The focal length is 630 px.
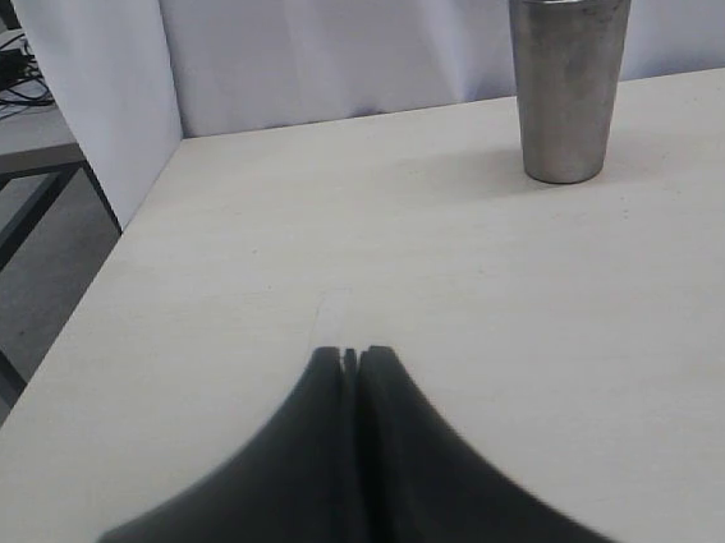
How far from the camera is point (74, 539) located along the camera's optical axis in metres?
0.314

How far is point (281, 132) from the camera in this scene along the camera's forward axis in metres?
0.678

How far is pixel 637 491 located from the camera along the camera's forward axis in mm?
287

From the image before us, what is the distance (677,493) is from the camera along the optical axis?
0.283 meters

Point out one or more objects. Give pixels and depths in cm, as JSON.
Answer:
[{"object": "cup", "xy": [569, 79], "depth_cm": 44.2}]

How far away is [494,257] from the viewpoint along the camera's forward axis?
44.1 centimetres

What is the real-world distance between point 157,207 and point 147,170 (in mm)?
53

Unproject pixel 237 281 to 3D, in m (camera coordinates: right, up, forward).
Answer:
(-0.093, -0.008, 0.468)

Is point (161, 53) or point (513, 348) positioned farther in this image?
point (161, 53)

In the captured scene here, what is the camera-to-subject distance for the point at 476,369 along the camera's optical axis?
0.360 metres

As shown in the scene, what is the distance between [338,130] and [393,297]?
0.289 m

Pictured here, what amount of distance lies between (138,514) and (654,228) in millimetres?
367

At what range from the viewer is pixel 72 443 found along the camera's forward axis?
36.4 centimetres

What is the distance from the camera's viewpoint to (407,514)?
63mm

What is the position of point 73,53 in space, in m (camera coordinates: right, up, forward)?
(-0.225, 0.171, 0.491)

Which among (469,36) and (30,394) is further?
(469,36)

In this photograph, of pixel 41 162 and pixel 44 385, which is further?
pixel 41 162

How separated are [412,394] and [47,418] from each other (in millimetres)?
355
